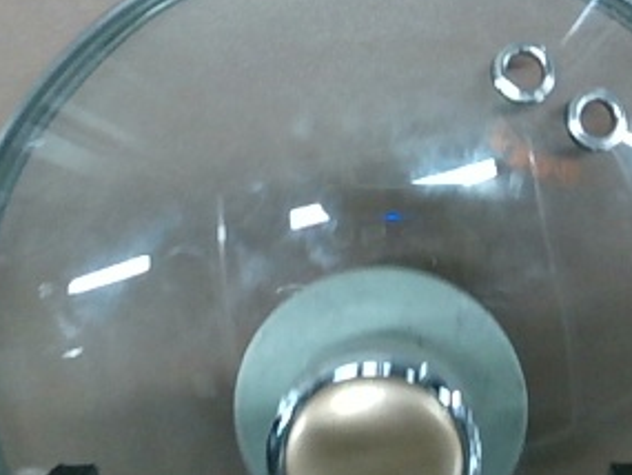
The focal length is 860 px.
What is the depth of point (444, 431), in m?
0.181
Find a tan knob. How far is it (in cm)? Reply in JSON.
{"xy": [371, 447], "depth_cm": 18.1}
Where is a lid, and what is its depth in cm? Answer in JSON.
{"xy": [382, 231], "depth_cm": 23.6}
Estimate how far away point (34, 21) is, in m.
0.232
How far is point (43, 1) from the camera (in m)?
0.231
